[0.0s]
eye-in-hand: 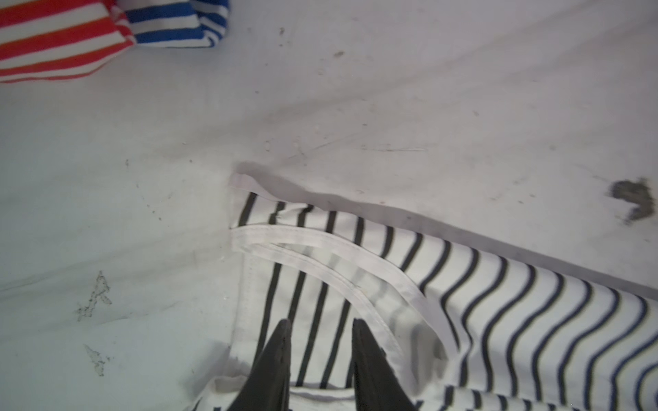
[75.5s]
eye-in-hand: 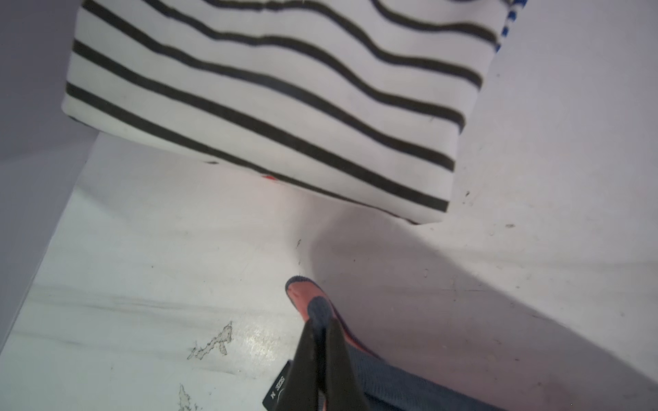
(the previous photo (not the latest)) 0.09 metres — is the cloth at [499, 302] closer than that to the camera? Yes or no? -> No
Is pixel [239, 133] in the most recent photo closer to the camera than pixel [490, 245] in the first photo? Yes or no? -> Yes
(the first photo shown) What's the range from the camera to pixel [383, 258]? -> 0.145 metres
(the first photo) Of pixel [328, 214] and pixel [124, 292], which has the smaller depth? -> Pixel [328, 214]
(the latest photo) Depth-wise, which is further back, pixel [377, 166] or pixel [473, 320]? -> Pixel [473, 320]
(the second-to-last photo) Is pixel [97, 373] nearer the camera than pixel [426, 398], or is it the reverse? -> Pixel [426, 398]
